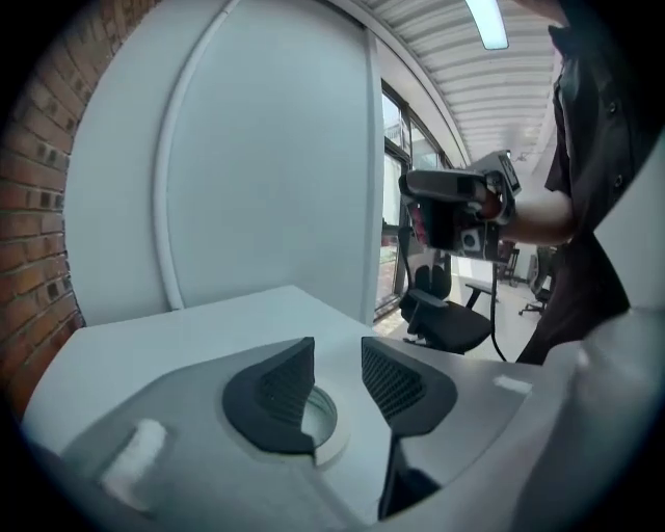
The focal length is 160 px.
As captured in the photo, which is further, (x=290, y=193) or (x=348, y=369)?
(x=290, y=193)

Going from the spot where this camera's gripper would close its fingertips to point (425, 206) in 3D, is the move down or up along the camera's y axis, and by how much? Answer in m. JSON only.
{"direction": "up", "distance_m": 0.125}

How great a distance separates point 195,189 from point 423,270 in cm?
129.7

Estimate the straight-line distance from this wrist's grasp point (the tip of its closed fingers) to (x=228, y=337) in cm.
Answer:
31.6

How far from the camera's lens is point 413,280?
102.0cm

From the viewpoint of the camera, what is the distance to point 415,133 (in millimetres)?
1688

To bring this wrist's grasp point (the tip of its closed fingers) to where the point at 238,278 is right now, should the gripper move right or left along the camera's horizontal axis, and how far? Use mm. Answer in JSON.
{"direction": "left", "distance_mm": 334}

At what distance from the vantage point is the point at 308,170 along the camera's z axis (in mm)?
570

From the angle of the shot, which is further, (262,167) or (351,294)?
(351,294)

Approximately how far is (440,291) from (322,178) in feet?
3.740

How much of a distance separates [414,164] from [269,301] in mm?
2318

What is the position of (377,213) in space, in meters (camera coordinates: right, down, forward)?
(0.253, -0.283, 0.850)

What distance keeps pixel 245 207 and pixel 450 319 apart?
3.890 ft

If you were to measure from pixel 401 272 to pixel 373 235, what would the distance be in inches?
59.18

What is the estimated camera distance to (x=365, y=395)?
0.205 metres

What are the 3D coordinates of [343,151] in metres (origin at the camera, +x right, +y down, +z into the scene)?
(0.049, -0.535, 0.653)

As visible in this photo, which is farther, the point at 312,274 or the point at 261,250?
the point at 312,274

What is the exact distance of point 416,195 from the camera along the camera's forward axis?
0.540 ft

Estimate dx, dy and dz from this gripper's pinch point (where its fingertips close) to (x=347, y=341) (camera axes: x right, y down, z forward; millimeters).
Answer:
(24, 122, 219)

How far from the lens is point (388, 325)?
171.9 cm

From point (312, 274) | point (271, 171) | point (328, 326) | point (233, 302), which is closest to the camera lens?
point (328, 326)

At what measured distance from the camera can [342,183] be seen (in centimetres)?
68.9

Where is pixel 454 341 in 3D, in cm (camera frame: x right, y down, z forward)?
(60.9, 39.3, 62.2)

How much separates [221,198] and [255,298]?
0.336m

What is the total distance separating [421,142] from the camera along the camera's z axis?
1849 mm

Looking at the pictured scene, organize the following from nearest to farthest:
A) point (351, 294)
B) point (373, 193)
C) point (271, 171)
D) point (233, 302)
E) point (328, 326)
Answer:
point (328, 326)
point (233, 302)
point (271, 171)
point (373, 193)
point (351, 294)

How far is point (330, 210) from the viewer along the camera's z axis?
68.2 cm
